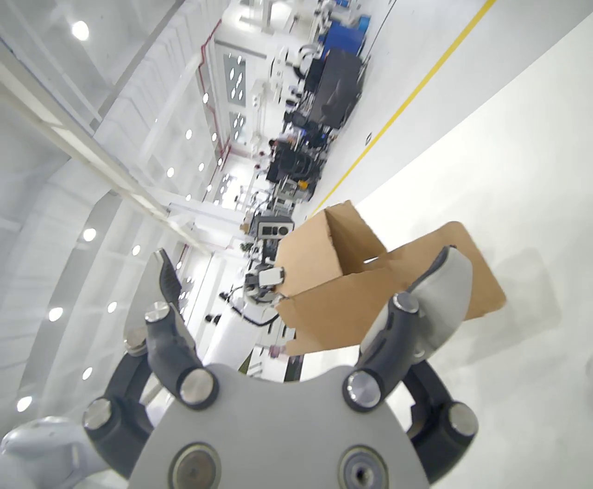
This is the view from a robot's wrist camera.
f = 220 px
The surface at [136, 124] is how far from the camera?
359 cm
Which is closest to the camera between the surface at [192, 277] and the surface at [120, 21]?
the surface at [120, 21]
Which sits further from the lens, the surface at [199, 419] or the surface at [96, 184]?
the surface at [96, 184]
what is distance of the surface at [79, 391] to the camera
393 cm
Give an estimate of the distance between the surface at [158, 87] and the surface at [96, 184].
199 cm
